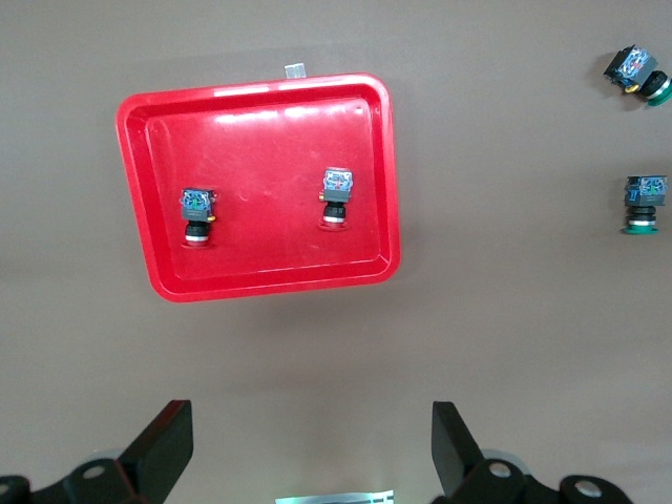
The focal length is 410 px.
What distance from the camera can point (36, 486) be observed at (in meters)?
0.633

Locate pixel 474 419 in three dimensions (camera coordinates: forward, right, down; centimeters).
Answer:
(63.7, 21.2, 25.6)

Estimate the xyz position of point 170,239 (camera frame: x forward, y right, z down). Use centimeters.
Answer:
(54.4, -22.6, -2.2)

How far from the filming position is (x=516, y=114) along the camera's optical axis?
52.5 cm

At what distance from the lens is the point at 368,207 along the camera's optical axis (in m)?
0.546

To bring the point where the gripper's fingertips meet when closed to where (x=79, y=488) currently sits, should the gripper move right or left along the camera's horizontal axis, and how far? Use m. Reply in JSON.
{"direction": "left", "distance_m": 0.052}

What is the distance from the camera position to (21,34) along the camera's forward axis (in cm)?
47.6

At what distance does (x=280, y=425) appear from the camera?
62.4 cm

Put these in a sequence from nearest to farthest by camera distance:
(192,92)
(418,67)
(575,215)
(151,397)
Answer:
(192,92) → (418,67) → (575,215) → (151,397)

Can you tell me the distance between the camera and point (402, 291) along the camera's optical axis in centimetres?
57.8

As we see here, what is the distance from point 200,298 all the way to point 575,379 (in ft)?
1.888

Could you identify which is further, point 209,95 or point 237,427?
point 237,427

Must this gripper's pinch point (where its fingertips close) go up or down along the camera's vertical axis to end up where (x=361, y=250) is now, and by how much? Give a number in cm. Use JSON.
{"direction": "up", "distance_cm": 7.1}

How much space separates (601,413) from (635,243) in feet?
0.912

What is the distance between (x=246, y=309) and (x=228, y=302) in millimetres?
26

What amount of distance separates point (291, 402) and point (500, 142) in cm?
47.5

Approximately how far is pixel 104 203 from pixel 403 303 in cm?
42.6

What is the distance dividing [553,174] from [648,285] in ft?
0.750

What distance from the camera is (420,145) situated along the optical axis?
52.9cm

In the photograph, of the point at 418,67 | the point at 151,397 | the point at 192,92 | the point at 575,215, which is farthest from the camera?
the point at 151,397

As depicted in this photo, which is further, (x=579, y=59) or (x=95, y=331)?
(x=95, y=331)

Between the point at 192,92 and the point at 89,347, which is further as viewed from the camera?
the point at 89,347

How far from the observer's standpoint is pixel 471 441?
0.121 metres

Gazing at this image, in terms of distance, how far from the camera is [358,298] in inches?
22.76

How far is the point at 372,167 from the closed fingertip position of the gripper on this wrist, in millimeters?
413

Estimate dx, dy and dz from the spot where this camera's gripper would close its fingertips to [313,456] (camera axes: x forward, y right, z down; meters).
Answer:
(0.477, -0.031, 0.254)

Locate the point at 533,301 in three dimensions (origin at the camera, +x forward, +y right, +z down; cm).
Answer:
(59.1, 28.4, 6.6)
